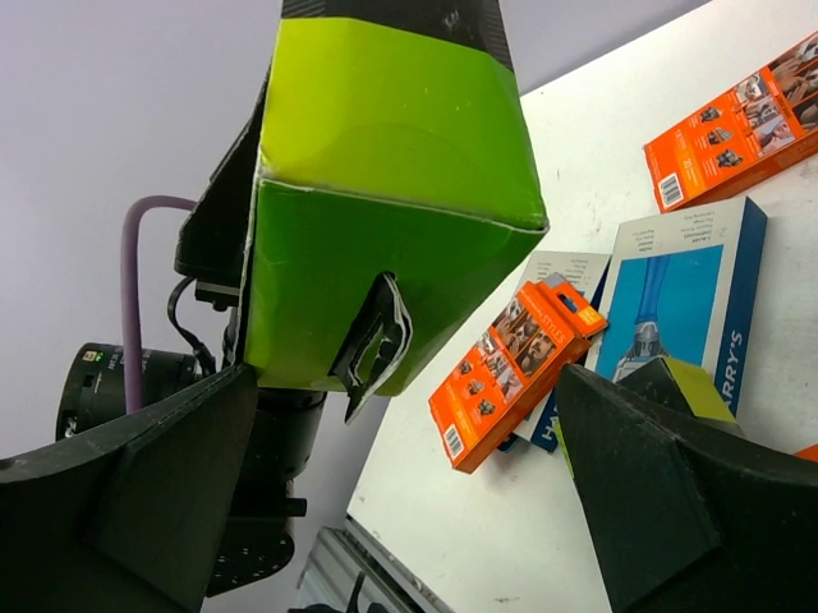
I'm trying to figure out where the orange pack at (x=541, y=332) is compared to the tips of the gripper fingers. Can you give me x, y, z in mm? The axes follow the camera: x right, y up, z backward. (126, -7, -309)
